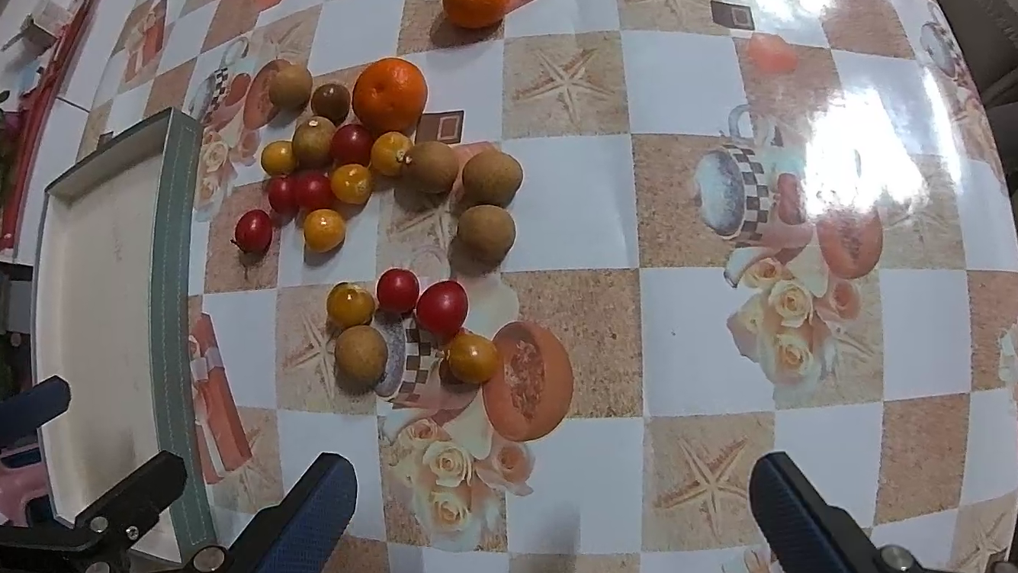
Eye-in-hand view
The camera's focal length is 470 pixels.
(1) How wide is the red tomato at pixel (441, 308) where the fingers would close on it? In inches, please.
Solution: 0.9
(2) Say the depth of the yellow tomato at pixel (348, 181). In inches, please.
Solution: 8.0
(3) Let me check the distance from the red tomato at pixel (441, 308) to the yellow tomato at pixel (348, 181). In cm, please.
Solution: 8.0
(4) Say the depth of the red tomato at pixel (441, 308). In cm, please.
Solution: 19.7
